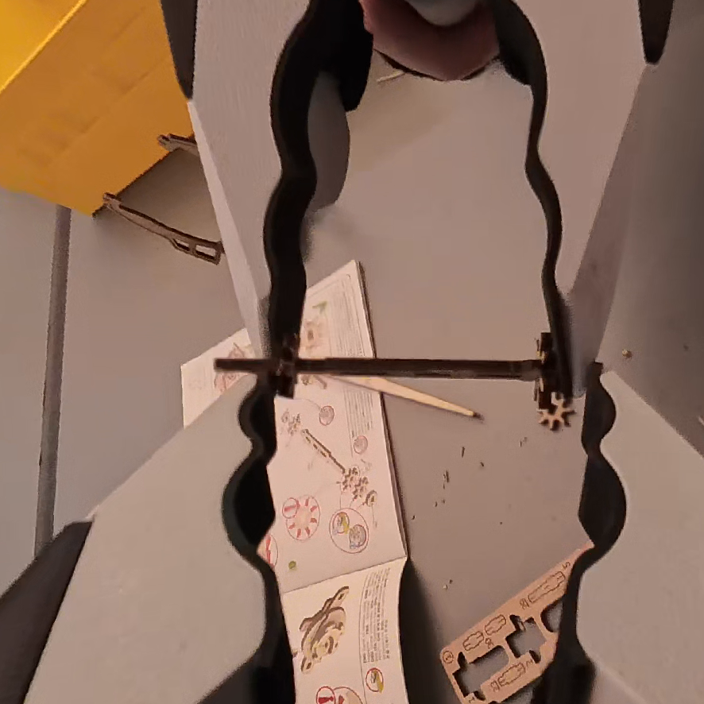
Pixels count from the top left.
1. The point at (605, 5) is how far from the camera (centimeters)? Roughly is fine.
12 centimeters
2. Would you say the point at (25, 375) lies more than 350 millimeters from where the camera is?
yes
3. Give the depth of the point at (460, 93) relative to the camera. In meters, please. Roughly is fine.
0.33 meters
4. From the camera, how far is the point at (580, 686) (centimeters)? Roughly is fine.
6 centimeters
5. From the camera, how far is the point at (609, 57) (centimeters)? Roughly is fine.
12 centimeters
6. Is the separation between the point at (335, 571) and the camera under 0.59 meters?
yes
